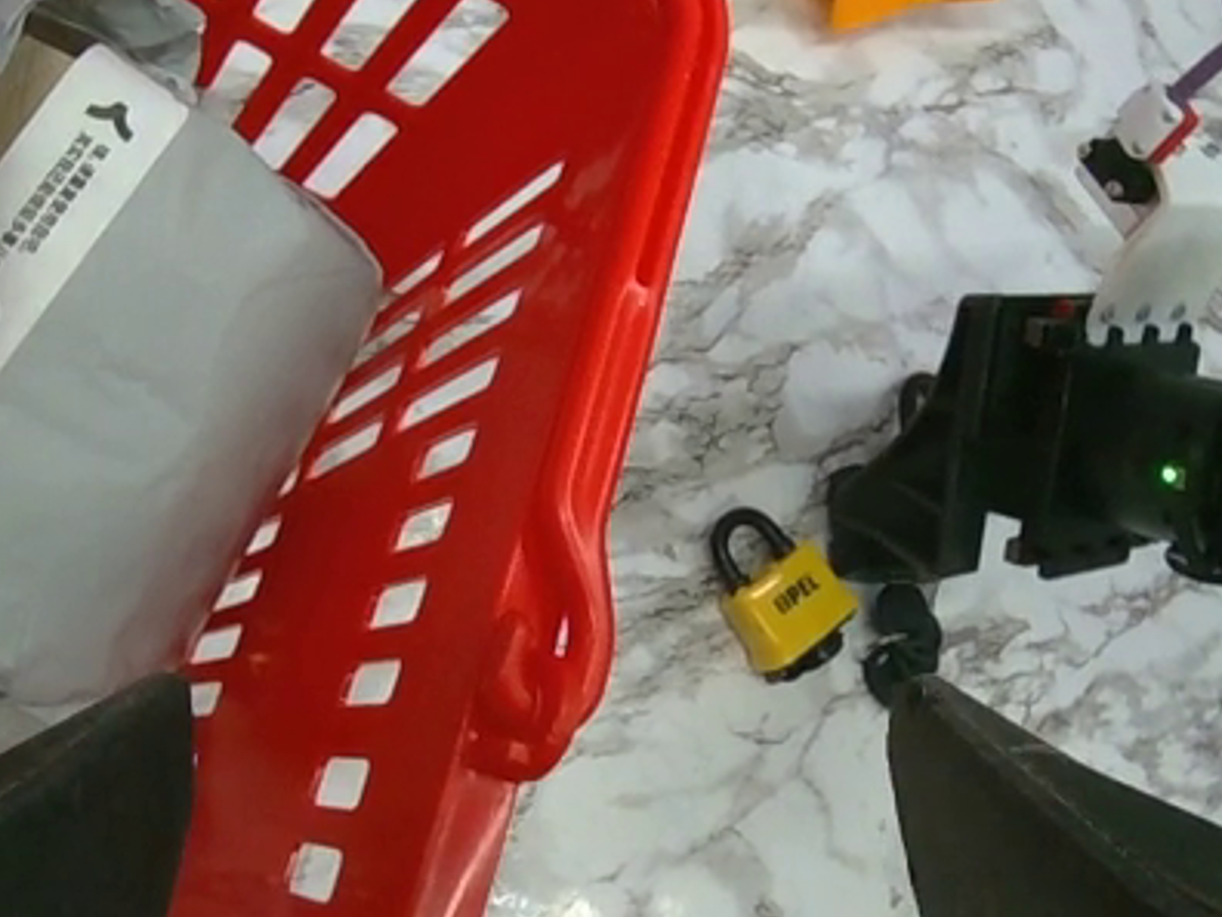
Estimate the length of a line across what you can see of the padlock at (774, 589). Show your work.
Actual size ~ 4.7 cm
Edges: (725, 618), (825, 561)
Apparent size = sqrt((825 - 725)**2 + (618 - 561)**2) = 115 px
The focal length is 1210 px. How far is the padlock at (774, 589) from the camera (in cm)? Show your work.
Distance = focal length * actual size / apparent size = 1210 * 4.7 / 115 = 49.5 cm
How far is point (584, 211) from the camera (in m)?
0.225
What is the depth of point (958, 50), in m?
0.622
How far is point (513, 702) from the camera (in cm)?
18.6
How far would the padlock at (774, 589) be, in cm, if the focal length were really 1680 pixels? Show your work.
Distance = focal length * actual size / apparent size = 1680 * 4.7 / 115 = 68.7 cm
